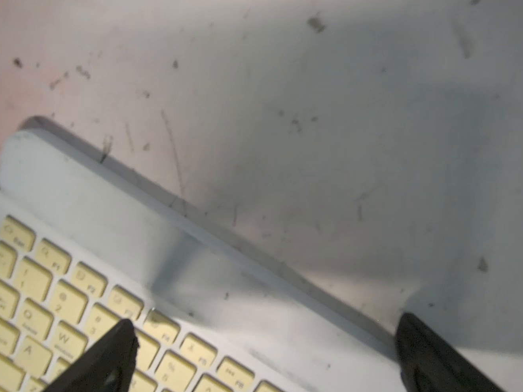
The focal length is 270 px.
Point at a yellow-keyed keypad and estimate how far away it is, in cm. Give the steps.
Location: (16, 233)
Endpoints: (1, 225), (32, 244)
Size in the image = √((32 − 1)² + (244 − 225)²) = 36 px
Real size ≈ 1.6 cm
Depth = focal length × real size ÷ size in the image = 270 × 1.6 ÷ 36 = 12.0 cm
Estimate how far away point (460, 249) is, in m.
0.087
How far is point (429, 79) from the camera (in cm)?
7.9
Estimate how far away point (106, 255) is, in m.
0.109
